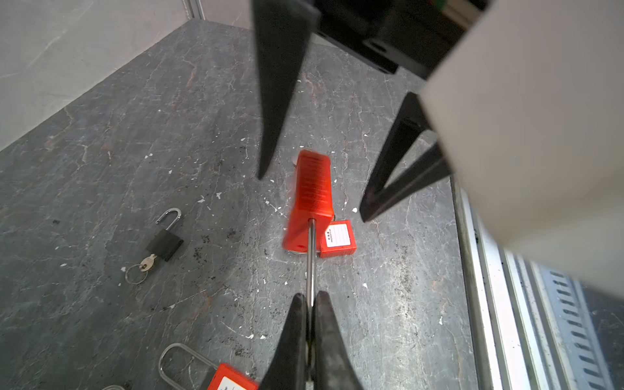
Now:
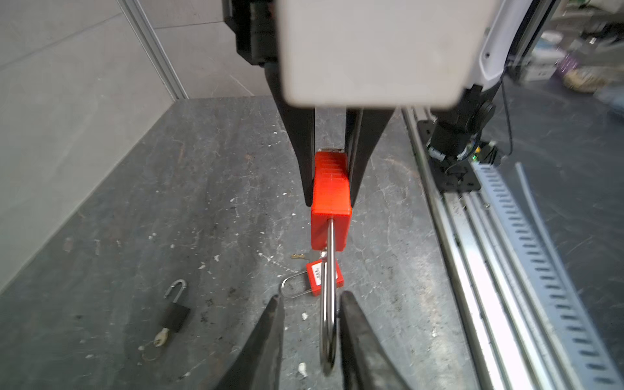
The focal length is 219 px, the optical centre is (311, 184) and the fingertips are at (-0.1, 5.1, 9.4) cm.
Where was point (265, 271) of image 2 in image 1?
[271, 221]
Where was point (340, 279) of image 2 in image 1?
[351, 247]
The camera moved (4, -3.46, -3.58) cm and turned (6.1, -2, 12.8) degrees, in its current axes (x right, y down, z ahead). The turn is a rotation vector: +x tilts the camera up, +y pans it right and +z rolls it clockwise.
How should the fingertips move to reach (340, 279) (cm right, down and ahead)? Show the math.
Match in image 1: (351, 247)
Lens distortion: small
Corrected for the turn = (351, 247) rotated by (-6.1, 2, -12.8) degrees = (377, 262)
Disparity in x = 377 − 340 = 37 px
Pixels from centre = 377 − 311 = 66 px
Depth = (focal length × move right − pixels from centre × move ahead) / disparity = (219 × 4 − 66 × (-3.58)) / 37 = (876 − (-236.28)) / 37 = 1112.28 / 37 = 30.1 cm
Right of the camera ≈ 3.9 cm
Down from the camera ≈ 12.2 cm
Offset = (right, down, depth) − fingertips = (3.9, 12.2, 30.1) − (-0.1, 5.1, 9.4) = (4.0, 7.1, 20.7) cm
Between the fingers? no
